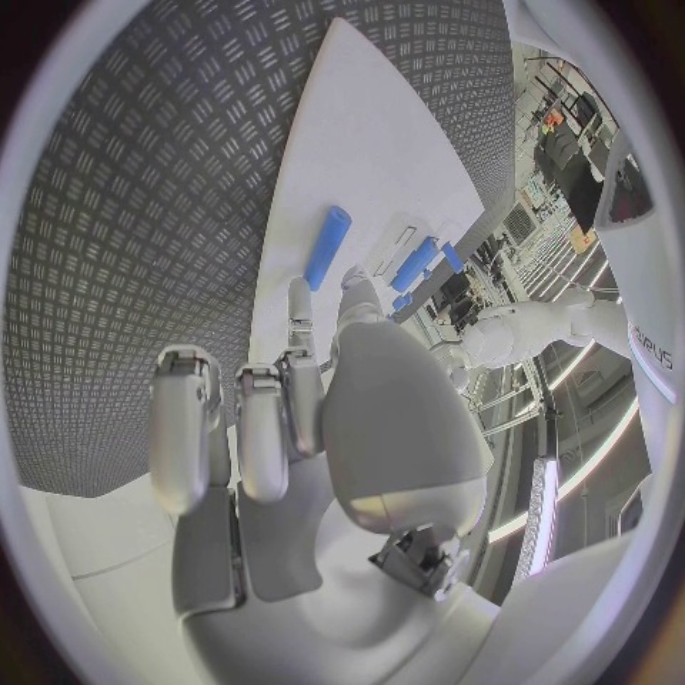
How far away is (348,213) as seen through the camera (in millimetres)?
118

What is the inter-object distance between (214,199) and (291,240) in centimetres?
5.1

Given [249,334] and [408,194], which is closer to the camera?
[408,194]

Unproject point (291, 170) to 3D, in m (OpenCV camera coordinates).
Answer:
(-0.020, -0.065, 0.075)

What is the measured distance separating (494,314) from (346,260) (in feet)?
1.32

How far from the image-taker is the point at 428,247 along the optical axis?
0.560 feet

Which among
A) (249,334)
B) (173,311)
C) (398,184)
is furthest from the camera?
(249,334)

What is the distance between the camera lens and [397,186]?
0.392ft

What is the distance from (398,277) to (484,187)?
7.59 inches

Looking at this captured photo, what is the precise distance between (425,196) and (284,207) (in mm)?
134

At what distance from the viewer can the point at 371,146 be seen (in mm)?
84

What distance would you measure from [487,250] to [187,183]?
0.93 metres

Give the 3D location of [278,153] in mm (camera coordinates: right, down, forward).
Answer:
(-25, -68, 69)

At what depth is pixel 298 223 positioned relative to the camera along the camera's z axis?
0.337 ft

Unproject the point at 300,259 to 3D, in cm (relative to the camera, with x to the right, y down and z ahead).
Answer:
(-2.4, -4.6, 12.8)

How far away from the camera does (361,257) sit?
6.77 inches

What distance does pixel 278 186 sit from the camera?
7.8 cm

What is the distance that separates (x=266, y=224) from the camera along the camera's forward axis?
0.313 ft

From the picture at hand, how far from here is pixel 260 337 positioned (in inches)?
6.95

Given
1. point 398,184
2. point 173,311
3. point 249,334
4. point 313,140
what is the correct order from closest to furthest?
point 313,140
point 173,311
point 398,184
point 249,334

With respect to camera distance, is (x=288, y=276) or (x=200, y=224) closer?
(x=200, y=224)

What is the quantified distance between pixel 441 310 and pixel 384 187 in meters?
2.04

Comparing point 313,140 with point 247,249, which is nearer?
point 313,140
